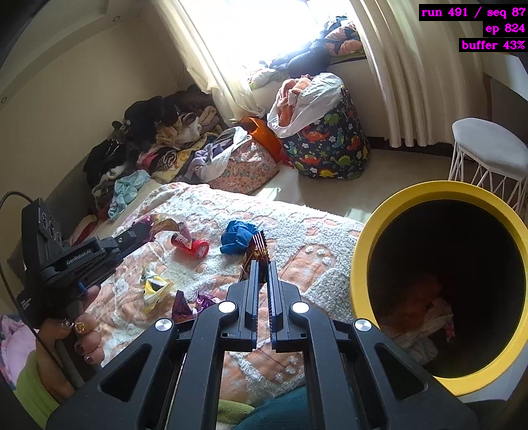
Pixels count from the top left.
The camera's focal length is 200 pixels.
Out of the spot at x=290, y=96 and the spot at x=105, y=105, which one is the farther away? spot at x=105, y=105
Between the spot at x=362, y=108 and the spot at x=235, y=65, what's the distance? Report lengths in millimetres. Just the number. 1015
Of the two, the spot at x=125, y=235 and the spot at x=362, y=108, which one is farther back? spot at x=362, y=108
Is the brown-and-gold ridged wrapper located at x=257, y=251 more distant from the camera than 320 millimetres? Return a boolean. false
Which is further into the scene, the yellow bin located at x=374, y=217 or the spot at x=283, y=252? spot at x=283, y=252
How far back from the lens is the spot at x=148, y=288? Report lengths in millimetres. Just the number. 284
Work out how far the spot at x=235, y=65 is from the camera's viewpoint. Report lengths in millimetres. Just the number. 1256
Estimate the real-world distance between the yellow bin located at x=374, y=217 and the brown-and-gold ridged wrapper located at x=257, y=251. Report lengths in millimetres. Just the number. 166
